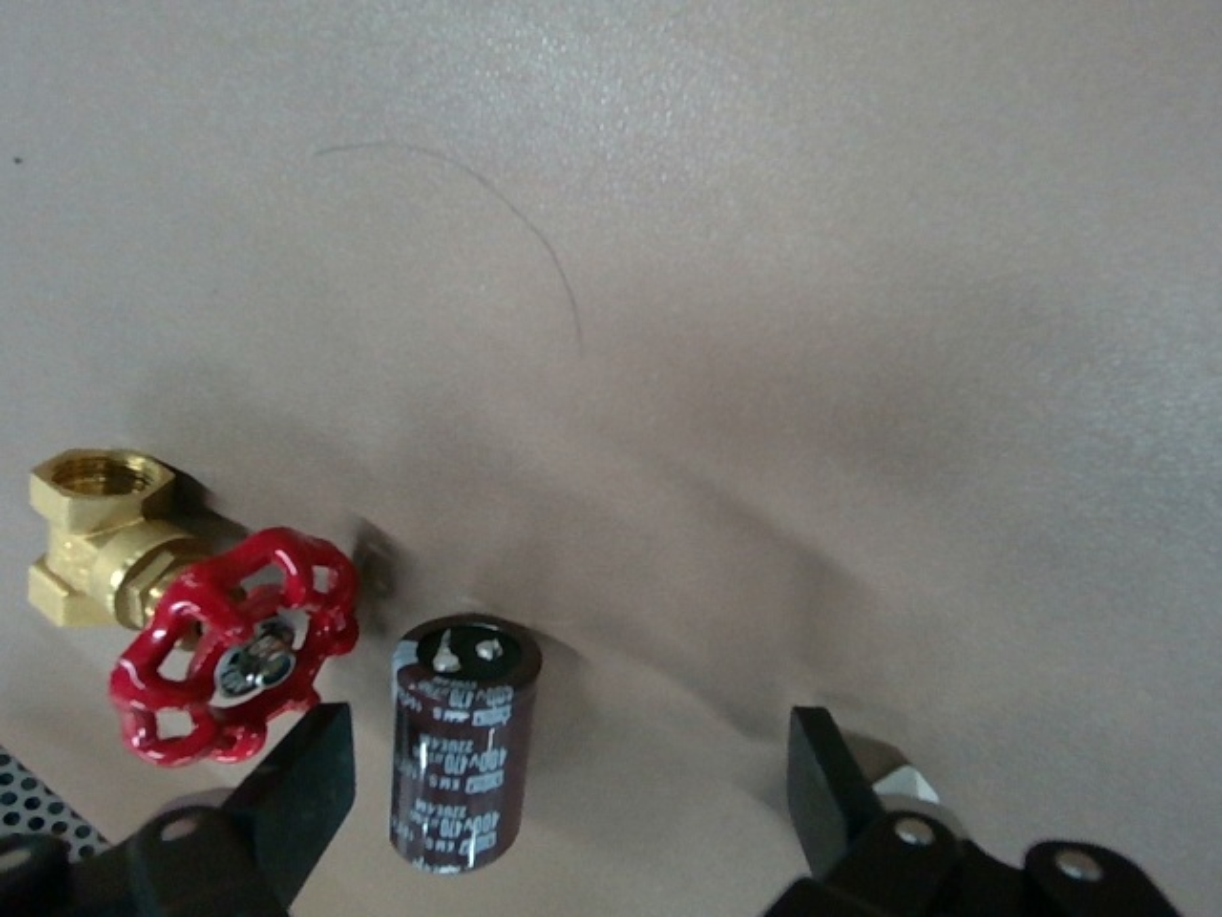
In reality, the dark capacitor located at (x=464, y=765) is 2.7 centimeters wide.
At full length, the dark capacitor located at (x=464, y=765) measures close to 5.3 centimeters.
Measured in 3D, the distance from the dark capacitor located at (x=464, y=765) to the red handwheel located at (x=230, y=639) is 5.0 centimeters.
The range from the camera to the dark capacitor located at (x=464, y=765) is 14.5 centimeters.
